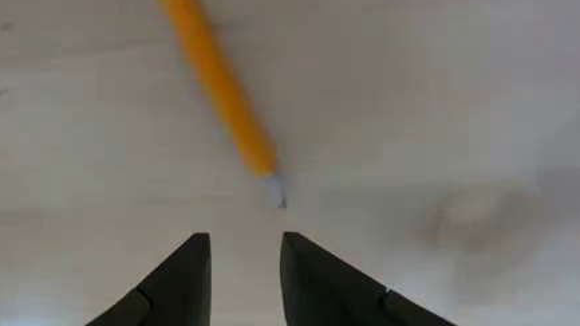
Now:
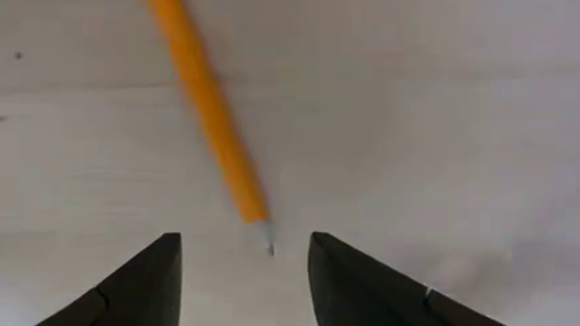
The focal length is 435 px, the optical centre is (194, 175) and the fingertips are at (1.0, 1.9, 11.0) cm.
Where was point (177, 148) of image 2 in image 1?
[178, 108]
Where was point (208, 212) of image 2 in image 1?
[215, 170]
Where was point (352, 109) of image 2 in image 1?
[353, 44]
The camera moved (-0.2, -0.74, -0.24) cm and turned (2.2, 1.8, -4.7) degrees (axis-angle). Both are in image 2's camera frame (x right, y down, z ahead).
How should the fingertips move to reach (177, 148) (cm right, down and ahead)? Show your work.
In image 1: (178, 108)
Lens distortion: small
Without the rotation = (178, 108) rotated by (-2.2, -1.8, 4.7) degrees = (169, 123)
Disparity in y = 123 - 148 = -25 px
Pixels from centre = 123 - 175 = -52 px
Depth = (focal length * move down - pixels from centre * move ahead) / disparity = (435 * (-0.74) - (-52) * (-0.24)) / (-25) = (-321.9 - 12.48) / (-25) = -334.38 / (-25) = 13.4 cm
Right of the camera = (x - centre x) * depth / focal length = (177 - 194) * 13.4 / 435 = -0.5 cm
Down from the camera = (y - centre y) * depth / focal length = (148 - 175) * 13.4 / 435 = -0.8 cm
From the fingertips = (right, down, depth) - fingertips = (-0.5, -0.8, 13.4) - (1.0, 1.9, 11.0) = (-1.5, -2.7, 2.4) cm
If I closed now, would that point be between the fingertips? no
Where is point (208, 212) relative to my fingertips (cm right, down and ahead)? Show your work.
In image 1: (215, 170)
Lens distortion: small
Without the rotation = (215, 170) rotated by (-2.2, -1.8, 4.7) degrees = (201, 188)
Disparity in y = 188 - 212 = -24 px
Pixels from centre = 188 - 175 = 13 px
Depth = (focal length * move down - pixels from centre * move ahead) / disparity = (435 * (-0.74) - 13 * (-0.24)) / (-24) = (-321.9 - (-3.12)) / (-24) = -318.78 / (-24) = 13.3 cm
Right of the camera = (x - centre x) * depth / focal length = (208 - 194) * 13.3 / 435 = 0.4 cm
Down from the camera = (y - centre y) * depth / focal length = (212 - 175) * 13.3 / 435 = 1.1 cm
From the fingertips = (right, down, depth) - fingertips = (0.4, 1.1, 13.3) - (1.0, 1.9, 11.0) = (-0.6, -0.8, 2.3) cm
If I closed now, would that point be between the fingertips? no
